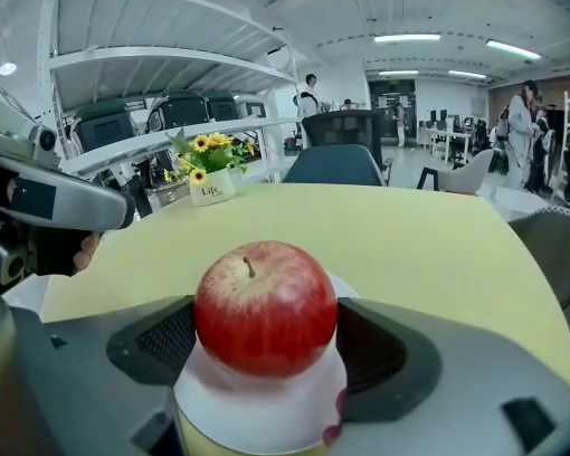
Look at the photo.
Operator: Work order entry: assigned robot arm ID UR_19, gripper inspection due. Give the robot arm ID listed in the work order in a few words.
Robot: UR_19
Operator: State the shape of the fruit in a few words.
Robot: Round, roughly spherical.
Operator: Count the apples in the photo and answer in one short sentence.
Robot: There is one apple.
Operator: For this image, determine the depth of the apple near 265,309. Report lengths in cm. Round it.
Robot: 6 centimetres.
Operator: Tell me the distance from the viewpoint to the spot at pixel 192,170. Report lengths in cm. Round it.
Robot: 30 centimetres.
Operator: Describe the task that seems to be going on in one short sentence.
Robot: A gripper is grasping an apple over a white plate.
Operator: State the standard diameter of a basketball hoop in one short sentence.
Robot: A standard basketball hoop is 18 inches (about 46 cm) in diameter.
